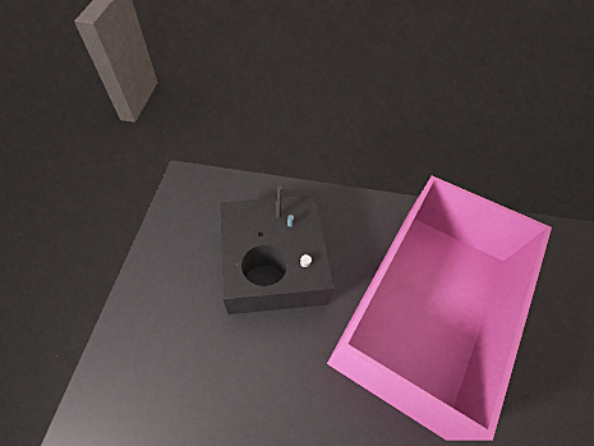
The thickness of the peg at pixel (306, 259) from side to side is 1.2 centimeters.
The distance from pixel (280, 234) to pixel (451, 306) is 23.6 centimeters.
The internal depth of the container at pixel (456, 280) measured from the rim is 8.2 centimeters.
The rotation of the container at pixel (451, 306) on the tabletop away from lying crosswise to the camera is 59°.
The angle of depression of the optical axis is 56°.
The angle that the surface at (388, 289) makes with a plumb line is 90°.
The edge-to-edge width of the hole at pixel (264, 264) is 5.5 centimeters.
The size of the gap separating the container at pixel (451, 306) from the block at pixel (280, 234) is 3.4 centimeters.
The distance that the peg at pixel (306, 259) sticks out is 0.9 centimeters.
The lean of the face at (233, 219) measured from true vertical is 90°.
